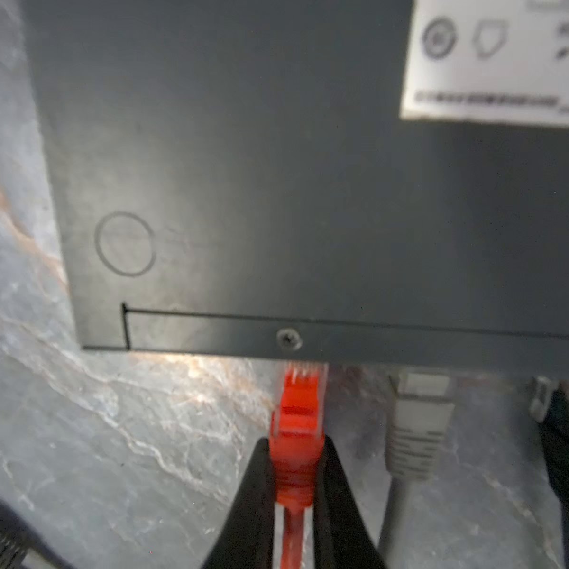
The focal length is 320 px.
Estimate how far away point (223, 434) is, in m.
0.100
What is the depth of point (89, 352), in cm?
9.4
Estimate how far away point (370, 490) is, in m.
0.104
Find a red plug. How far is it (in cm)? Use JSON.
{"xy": [296, 429], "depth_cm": 8.1}
